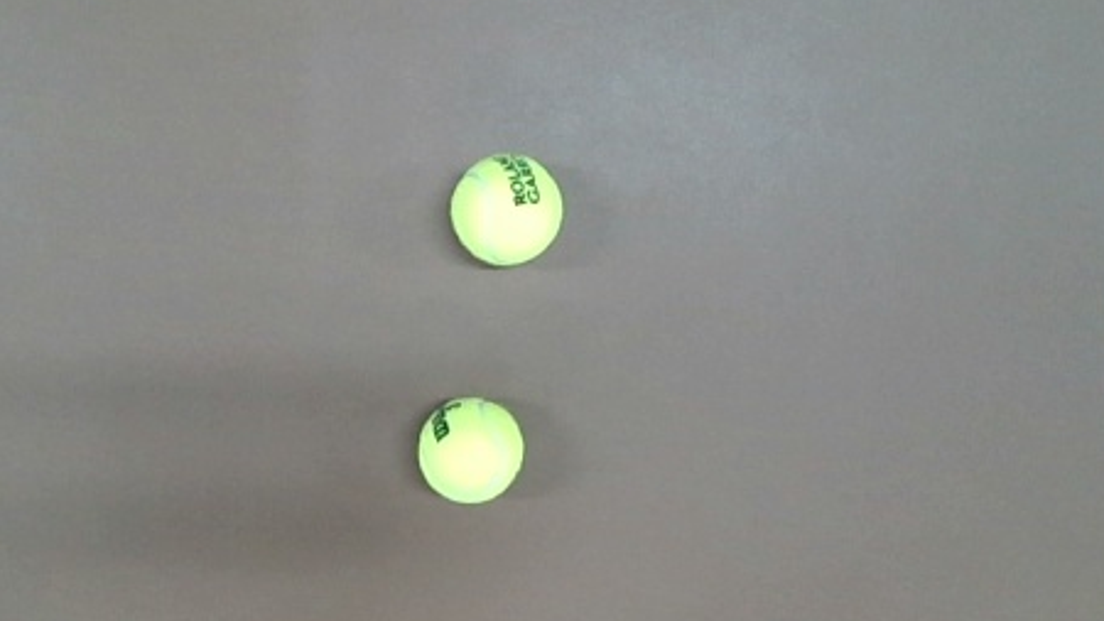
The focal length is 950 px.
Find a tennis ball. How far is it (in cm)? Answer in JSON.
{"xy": [504, 197], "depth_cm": 56.0}
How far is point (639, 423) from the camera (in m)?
0.644
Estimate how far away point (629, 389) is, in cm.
64.0
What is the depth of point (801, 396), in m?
0.639
